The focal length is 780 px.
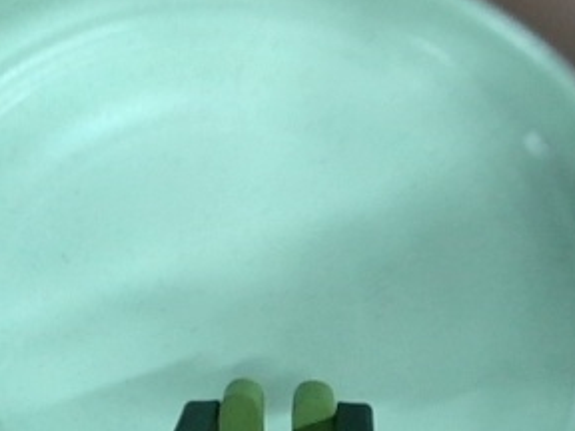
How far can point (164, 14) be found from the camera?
0.516ft

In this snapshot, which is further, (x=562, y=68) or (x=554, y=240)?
(x=554, y=240)

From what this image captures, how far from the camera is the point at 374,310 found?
0.593 feet

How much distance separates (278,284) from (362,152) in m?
0.04

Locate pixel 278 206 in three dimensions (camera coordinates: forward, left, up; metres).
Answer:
(0.174, 0.002, 0.002)

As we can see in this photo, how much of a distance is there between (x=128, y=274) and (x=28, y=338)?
3.0 cm

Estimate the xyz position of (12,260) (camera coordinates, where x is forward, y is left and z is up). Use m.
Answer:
(0.181, 0.063, -0.010)

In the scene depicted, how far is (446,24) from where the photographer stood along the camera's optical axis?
0.14m

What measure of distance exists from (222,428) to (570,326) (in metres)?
0.08

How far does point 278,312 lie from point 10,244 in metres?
0.06

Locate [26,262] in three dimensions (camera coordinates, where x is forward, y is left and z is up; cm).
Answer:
(18.1, 5.9, -1.1)

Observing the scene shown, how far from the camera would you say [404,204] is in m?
0.17

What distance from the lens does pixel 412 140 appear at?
0.545ft

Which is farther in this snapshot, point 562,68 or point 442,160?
point 442,160

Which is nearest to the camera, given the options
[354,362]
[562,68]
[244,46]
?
[562,68]

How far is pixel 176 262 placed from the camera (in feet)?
0.59

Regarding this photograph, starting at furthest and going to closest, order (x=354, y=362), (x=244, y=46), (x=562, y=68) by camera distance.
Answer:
1. (x=354, y=362)
2. (x=244, y=46)
3. (x=562, y=68)

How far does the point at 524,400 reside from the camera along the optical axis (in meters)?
0.18

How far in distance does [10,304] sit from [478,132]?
4.48 inches

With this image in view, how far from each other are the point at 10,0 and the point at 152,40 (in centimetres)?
2.9

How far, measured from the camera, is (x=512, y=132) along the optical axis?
0.16 metres

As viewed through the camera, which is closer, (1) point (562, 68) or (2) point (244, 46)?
(1) point (562, 68)

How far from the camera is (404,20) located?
146mm
